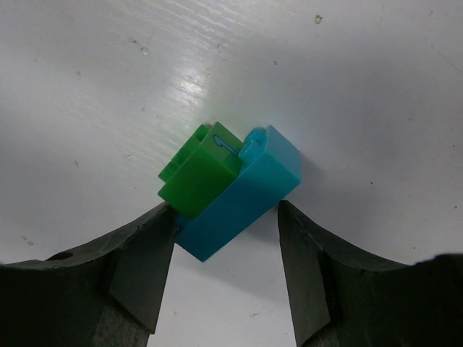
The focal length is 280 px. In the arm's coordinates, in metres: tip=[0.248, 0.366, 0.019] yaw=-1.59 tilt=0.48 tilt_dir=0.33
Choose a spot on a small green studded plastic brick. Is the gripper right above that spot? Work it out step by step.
Small green studded plastic brick: at (205, 166)
Where the gripper would land: (227, 207)
Offset right in the image ≈ -0.003 m
Offset up in the image ≈ 0.034 m
Image right, in the arm's axes = (cos(yaw), sin(yaw)) = (cos(-1.59), sin(-1.59)) = (-0.019, -1.000)
Image up, in the arm's axes = (-sin(yaw), cos(yaw)) = (1.000, -0.019)
Move = offset right × image right + offset up × image up = -0.003 × (-0.019, -1.000) + 0.034 × (1.000, -0.019) = (0.034, 0.002) m
New position = tip + move = (0.248, 0.366) + (0.034, 0.002) = (0.282, 0.368) m
Distance to move = √(0.034² + 0.002²) = 0.034 m
Lined up (within 0.02 m)? 0.034 ≥ 0.02, so no
